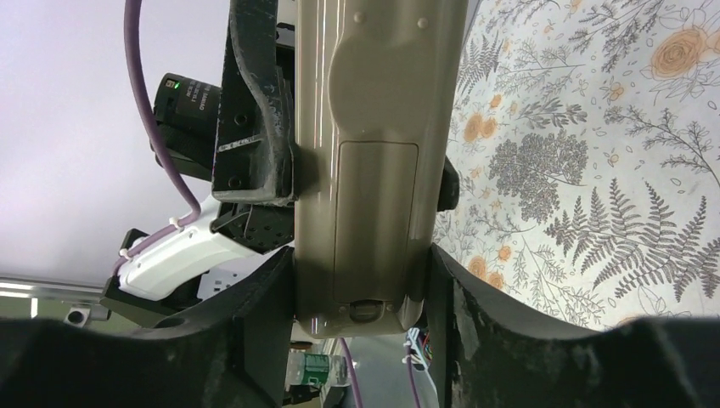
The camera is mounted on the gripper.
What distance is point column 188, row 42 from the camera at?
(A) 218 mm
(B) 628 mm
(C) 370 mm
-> B
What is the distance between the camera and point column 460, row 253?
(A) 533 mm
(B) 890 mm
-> A
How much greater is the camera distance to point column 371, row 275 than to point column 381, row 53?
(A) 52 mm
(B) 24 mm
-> B
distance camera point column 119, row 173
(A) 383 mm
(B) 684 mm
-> B
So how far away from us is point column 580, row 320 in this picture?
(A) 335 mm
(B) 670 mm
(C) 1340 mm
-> A
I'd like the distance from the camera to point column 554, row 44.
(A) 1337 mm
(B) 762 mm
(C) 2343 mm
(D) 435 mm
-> D
